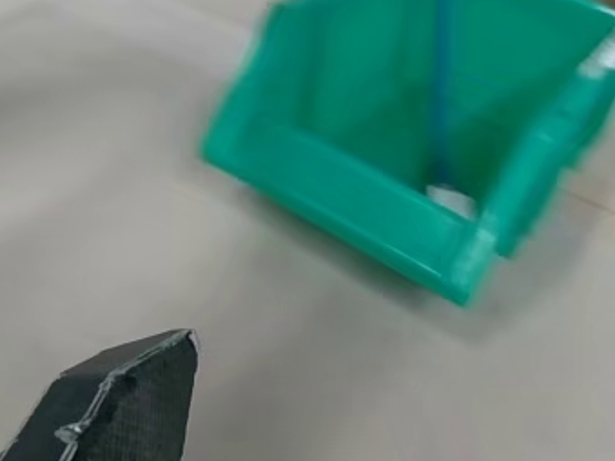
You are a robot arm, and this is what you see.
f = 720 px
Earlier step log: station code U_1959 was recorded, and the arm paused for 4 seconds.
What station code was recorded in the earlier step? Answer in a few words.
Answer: Station code U_1959
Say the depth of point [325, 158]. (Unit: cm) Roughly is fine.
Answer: 26
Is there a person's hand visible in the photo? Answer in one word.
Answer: No
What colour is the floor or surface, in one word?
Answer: Grey
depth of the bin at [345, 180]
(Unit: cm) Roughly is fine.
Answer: 26
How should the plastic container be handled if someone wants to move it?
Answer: Grip it firmly by a rim and keep it level so that whatever is inside doesn't fall out.
